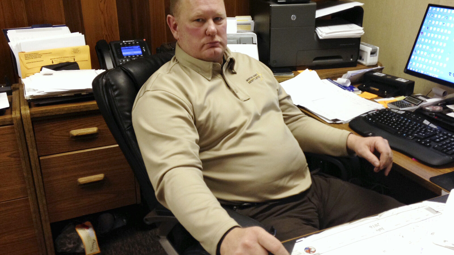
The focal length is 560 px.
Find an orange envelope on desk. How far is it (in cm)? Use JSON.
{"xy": [53, 58], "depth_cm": 209.8}
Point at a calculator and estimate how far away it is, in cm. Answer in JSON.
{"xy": [407, 103], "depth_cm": 199.3}
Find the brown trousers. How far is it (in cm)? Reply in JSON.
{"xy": [318, 208], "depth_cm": 169.9}
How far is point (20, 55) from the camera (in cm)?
202.5
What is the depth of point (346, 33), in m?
2.237
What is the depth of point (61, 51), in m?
2.111
